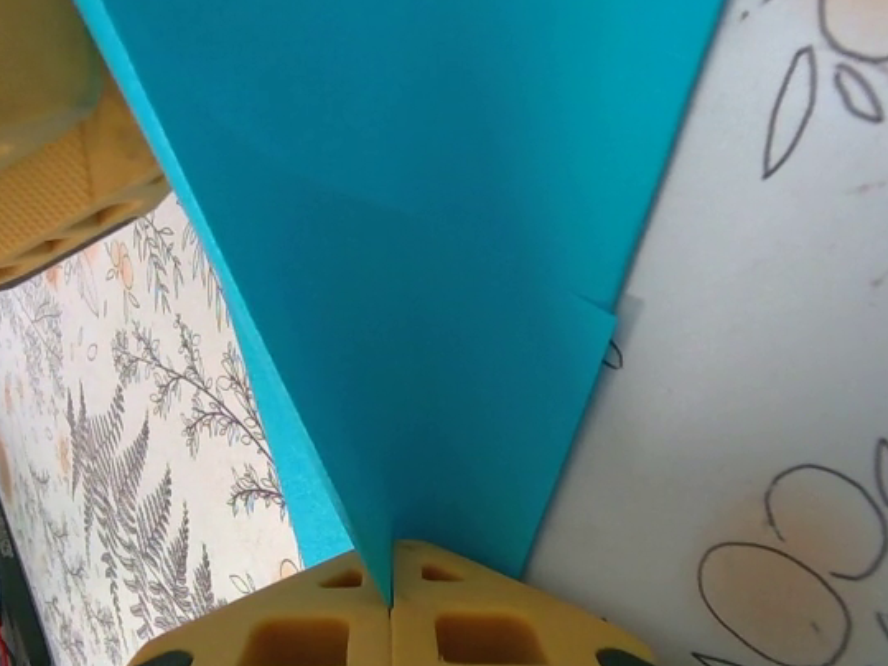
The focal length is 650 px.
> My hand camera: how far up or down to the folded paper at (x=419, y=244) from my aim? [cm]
up: 5.1 centimeters
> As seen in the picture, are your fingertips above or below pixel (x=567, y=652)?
above
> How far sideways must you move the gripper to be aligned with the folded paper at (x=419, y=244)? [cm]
right: 0.3 centimeters
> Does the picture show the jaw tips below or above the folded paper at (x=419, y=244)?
below
